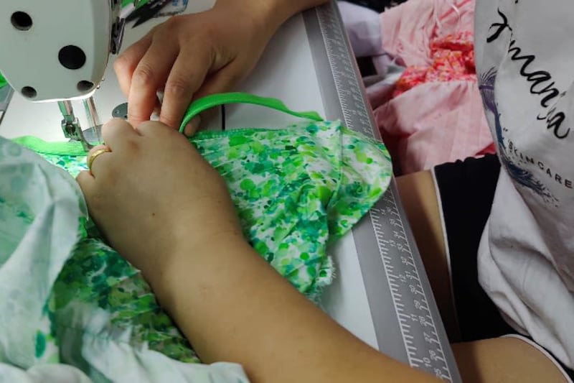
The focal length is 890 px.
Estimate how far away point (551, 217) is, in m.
0.642
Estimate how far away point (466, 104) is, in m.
1.001
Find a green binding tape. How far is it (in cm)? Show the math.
Position in the image: (241, 99)
Edge pixels: (189, 106), (323, 119)
Size in the image = √((323 - 189)² + (119 - 106)²) = 135 px
Real size ≈ 10.5 cm
Distance = focal length × real size / size in the image = 890 × 10.5 / 135 = 69.2 cm
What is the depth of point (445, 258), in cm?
81.5
